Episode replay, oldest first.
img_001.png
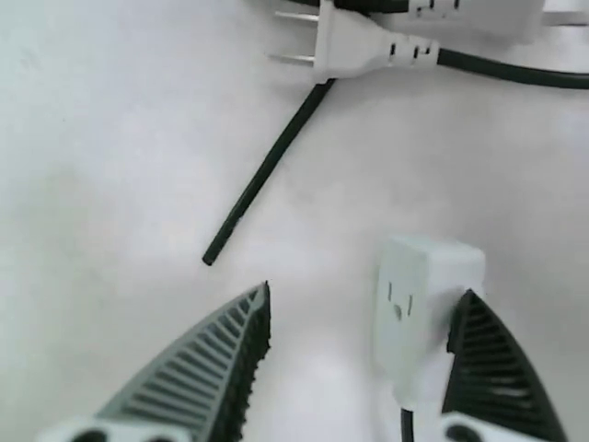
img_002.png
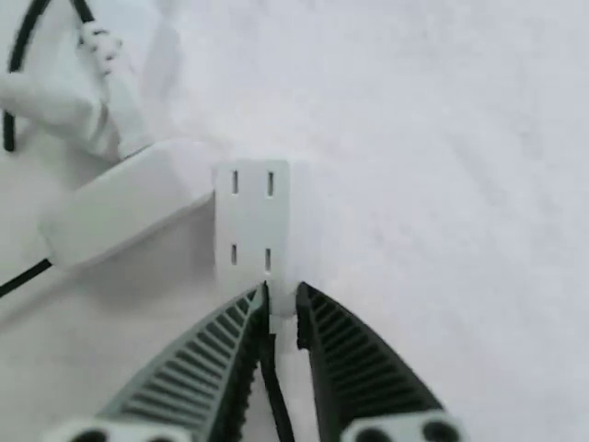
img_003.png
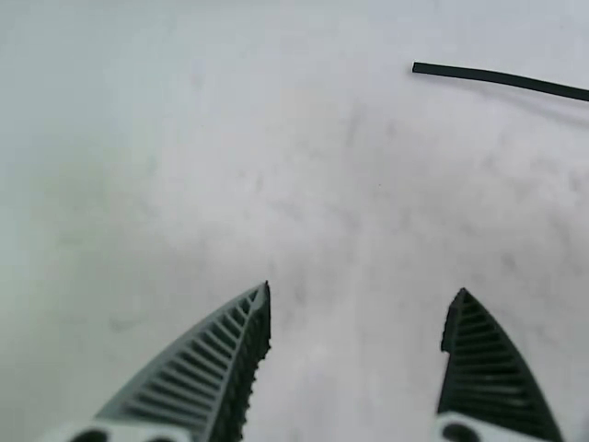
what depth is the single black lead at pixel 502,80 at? 171 mm
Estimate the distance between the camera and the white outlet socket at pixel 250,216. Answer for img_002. 126 mm
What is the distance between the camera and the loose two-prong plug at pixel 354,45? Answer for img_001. 123 mm
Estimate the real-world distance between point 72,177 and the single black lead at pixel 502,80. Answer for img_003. 184 mm
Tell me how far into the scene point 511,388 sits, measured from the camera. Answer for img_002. 133 mm
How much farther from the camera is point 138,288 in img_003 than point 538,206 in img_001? 35 mm
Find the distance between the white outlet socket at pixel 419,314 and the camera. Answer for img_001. 118 mm
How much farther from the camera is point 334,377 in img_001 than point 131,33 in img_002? 29 mm
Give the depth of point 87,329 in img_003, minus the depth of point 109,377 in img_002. 25 mm
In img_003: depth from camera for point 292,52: 182 mm
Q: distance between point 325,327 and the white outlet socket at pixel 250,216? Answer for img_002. 39 mm
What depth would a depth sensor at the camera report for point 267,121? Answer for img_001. 137 mm
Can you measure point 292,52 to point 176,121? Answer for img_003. 58 mm
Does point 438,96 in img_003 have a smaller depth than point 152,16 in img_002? no
